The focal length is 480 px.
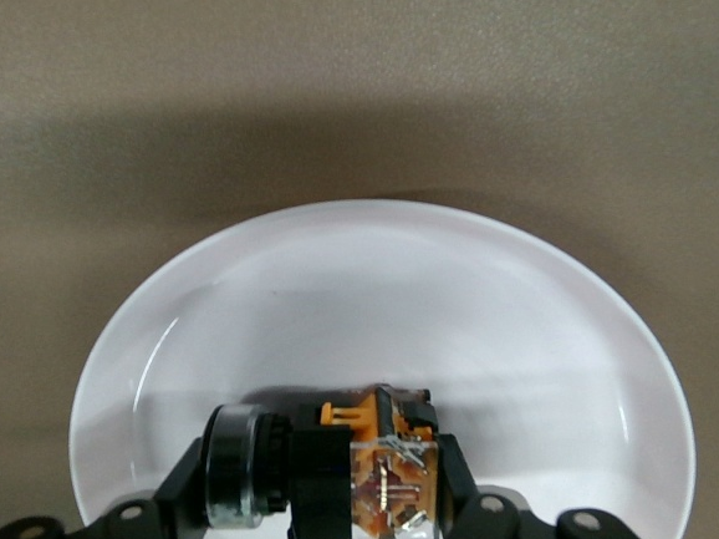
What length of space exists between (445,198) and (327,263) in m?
0.039

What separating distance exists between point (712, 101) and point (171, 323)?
0.165m

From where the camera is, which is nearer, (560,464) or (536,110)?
(536,110)

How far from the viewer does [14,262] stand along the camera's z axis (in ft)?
0.491

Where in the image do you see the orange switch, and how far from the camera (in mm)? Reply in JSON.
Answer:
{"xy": [353, 469], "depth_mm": 132}

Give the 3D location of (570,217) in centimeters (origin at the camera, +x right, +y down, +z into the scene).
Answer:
(6.1, -1.5, 13.9)

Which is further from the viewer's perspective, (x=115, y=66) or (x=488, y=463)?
(x=488, y=463)

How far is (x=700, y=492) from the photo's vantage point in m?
0.166

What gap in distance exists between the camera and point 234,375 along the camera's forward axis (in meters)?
0.156

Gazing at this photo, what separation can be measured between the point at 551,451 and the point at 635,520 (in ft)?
0.111

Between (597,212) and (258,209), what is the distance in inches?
3.87

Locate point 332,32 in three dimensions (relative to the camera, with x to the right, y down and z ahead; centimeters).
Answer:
(-0.7, -6.2, 12.6)

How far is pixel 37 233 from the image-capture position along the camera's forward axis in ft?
0.481

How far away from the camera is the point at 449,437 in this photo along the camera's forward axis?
5.83 inches

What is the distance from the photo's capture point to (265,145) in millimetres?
136

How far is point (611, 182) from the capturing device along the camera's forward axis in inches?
5.32

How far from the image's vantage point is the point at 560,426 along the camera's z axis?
0.512 ft
